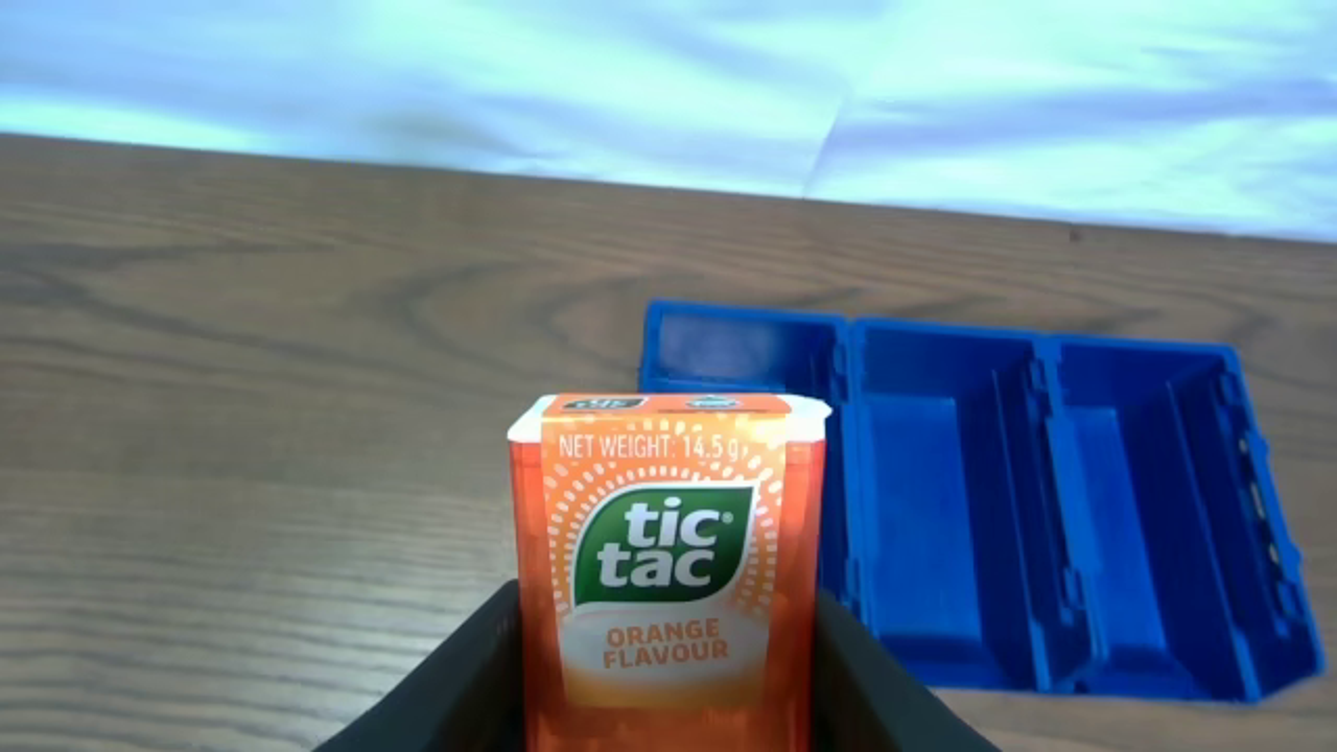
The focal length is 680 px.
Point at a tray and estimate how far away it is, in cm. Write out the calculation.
Position in the image: (1060, 556)
Edge pixels: (967, 685), (995, 331)
Size in pixels = sqrt((995 - 967)^2 + (685 - 331)^2) = 355 px
Real size: about 17.3 cm
Depth = focal length * real size / size in pixels = 680 * 17.3 / 355 = 33.1 cm
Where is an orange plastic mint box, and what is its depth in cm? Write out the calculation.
Position in the image: (665, 479)
Edge pixels: (521, 573), (813, 573)
Size in pixels = 813 - 521 = 292 px
Real size: about 3.5 cm
Depth = focal length * real size / size in pixels = 680 * 3.5 / 292 = 8.2 cm
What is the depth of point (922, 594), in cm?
36.2
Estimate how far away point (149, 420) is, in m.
0.367
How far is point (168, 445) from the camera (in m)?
0.363
